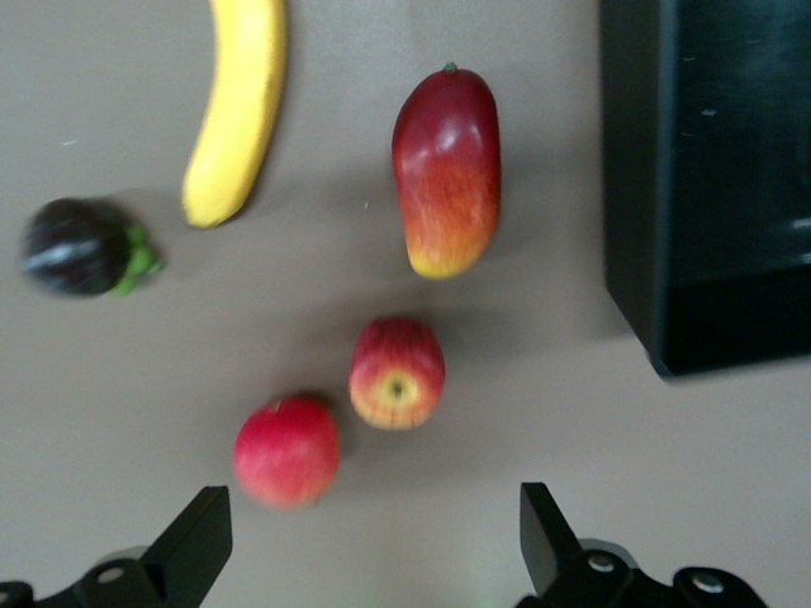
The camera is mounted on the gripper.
[request] Is a gripper opening of 6 inches wide enough to fit around the apple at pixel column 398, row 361? Reply YES or NO.
[reply] YES
[request] The apple is the destination. Which way should the banana be pushed: left or right?
[reply] Right
[request] For the apple to reach the banana, which vertical direction in the image does it need to move?
[reply] Up
